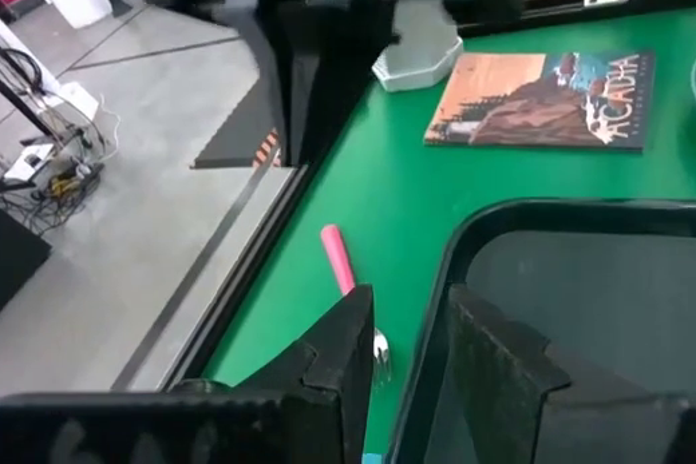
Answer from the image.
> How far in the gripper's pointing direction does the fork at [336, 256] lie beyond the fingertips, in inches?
11.1 inches
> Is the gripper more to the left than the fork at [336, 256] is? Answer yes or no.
no
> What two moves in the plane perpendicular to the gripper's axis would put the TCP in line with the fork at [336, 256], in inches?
left 1.7 inches, then down 4.4 inches
